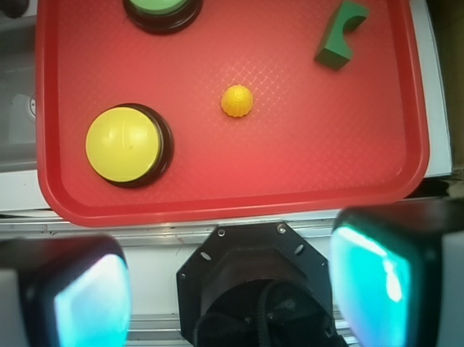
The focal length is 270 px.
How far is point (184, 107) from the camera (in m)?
0.29
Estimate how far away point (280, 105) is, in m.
0.29
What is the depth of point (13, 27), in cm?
30.0
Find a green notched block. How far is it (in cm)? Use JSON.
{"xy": [335, 53], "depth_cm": 26.1}
